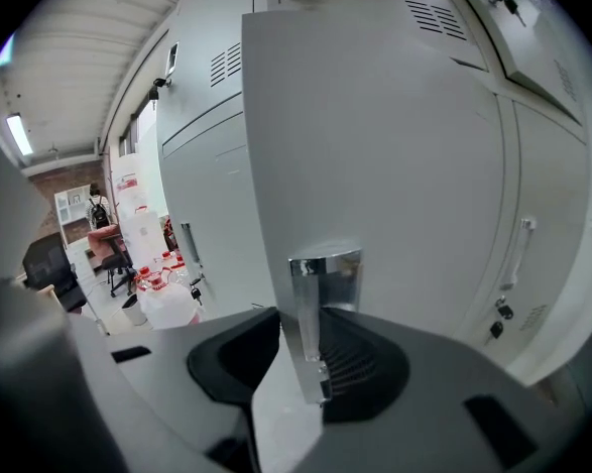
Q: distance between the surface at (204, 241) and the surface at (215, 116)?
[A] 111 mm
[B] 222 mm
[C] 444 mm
[B]

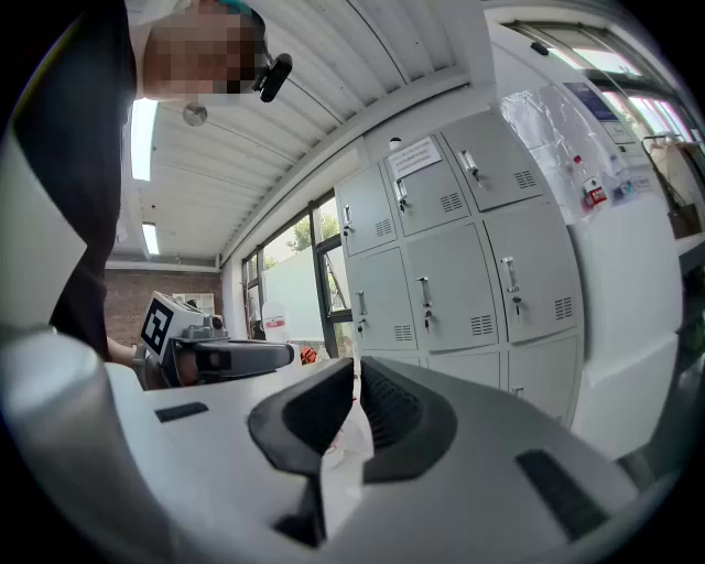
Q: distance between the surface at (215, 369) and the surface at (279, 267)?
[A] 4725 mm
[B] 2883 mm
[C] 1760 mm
[B]

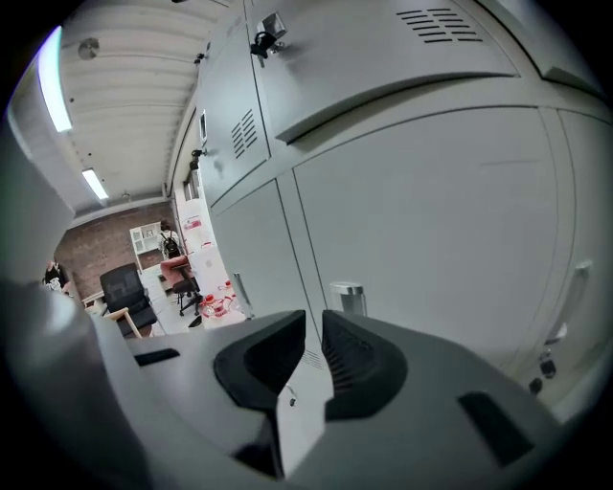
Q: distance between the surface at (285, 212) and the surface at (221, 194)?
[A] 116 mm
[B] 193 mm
[B]

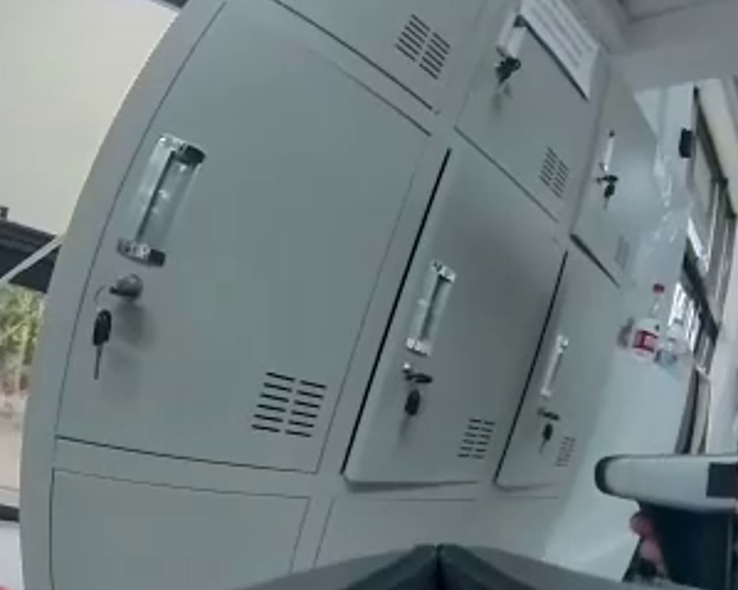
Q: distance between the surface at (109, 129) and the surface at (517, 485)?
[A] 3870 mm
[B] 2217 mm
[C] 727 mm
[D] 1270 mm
[C]

